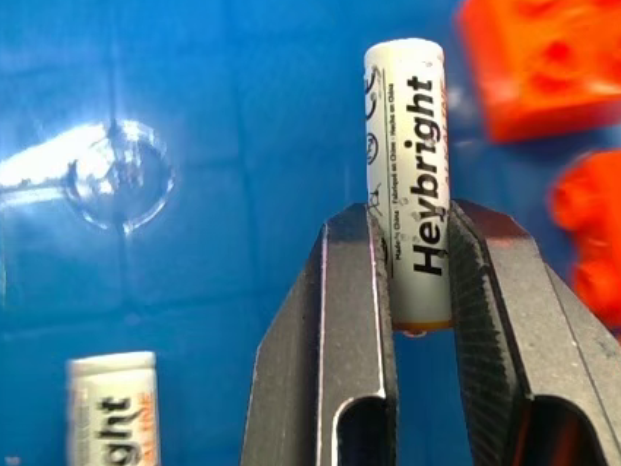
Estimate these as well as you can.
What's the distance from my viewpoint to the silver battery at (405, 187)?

About 93mm

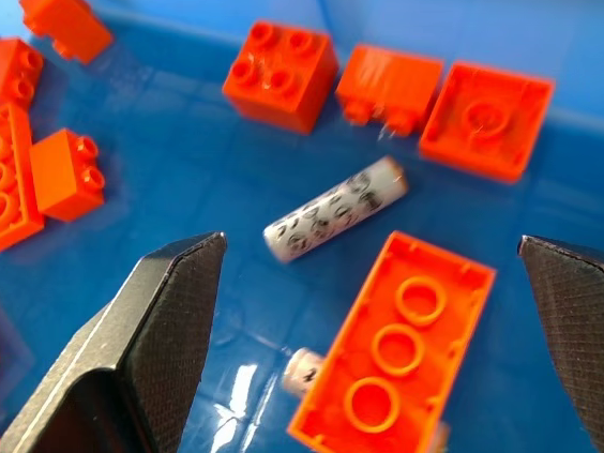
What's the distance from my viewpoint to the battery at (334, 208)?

About 136mm

